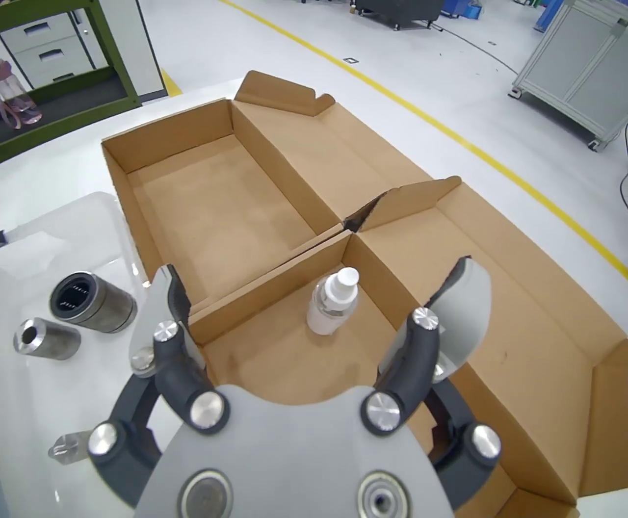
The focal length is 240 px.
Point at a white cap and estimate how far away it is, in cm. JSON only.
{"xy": [341, 286], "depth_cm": 17.0}
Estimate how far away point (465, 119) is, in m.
1.717
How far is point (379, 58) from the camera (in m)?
2.189
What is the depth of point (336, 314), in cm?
19.9
